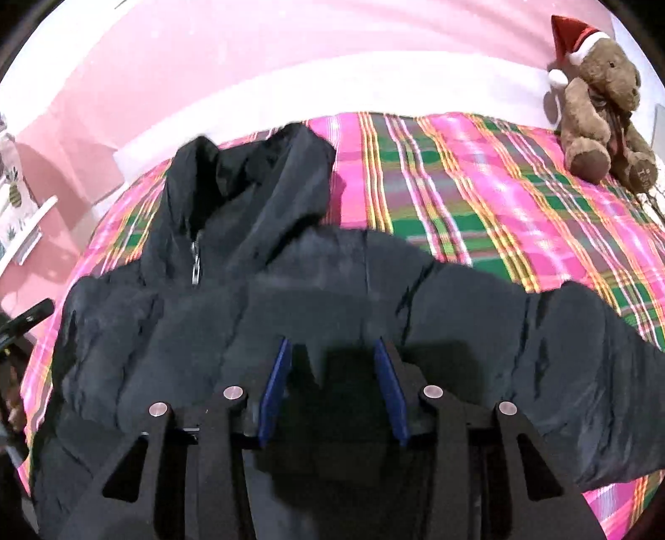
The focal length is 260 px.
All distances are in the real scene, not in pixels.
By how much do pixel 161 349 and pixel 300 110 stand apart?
0.61m

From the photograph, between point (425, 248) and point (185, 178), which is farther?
point (185, 178)

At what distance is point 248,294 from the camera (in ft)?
0.65

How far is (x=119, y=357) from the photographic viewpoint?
0.15 m

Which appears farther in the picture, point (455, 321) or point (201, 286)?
point (201, 286)

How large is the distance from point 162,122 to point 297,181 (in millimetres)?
678

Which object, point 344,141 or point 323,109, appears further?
point 323,109

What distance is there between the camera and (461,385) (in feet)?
0.41

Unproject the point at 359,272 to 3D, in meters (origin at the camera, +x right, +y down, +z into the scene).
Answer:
(0.021, 0.002, 0.200)

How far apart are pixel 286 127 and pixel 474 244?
271 millimetres

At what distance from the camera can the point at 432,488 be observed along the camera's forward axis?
0.04 meters

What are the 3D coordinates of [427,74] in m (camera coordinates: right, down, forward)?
(0.221, -0.459, 0.447)

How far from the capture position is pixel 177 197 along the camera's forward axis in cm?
29.2

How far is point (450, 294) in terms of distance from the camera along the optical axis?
0.568ft

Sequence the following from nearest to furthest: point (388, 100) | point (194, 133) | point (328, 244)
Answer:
point (328, 244), point (388, 100), point (194, 133)

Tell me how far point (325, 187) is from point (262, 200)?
0.07m

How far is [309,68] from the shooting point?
0.47 m

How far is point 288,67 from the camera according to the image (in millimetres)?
469

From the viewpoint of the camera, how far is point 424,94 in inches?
19.17

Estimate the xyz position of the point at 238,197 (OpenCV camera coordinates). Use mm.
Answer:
(-120, -94, 310)

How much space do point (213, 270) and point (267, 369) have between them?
0.18m

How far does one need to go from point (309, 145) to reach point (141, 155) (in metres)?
0.77

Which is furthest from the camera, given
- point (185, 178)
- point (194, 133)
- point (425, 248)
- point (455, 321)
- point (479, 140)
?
point (194, 133)
